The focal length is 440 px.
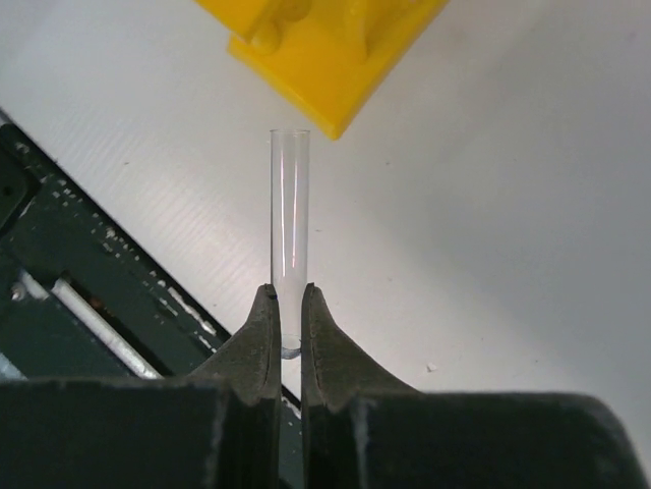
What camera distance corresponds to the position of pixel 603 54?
0.732 ft

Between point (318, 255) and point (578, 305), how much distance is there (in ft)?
0.464

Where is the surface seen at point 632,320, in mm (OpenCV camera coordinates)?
(162, 40, 240)

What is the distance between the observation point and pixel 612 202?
0.233 m

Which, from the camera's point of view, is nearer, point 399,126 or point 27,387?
point 27,387

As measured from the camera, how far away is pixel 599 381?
0.809 ft

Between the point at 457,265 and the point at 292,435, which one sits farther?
the point at 457,265

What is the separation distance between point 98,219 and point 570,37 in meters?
0.275

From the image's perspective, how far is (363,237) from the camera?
0.246m

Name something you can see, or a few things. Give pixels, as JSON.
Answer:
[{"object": "clear open-ended glass tube", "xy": [290, 219]}]

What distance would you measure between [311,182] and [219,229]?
6.1 centimetres

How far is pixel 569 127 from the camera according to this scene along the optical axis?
0.752ft

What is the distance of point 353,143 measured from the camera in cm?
23.9

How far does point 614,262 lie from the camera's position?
23.7cm

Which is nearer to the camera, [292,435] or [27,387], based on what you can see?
[27,387]

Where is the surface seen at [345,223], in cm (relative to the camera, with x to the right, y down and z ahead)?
(1.1, -1.2, 24.6)

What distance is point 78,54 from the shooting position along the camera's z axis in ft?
0.805

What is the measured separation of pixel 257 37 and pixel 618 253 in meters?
0.214
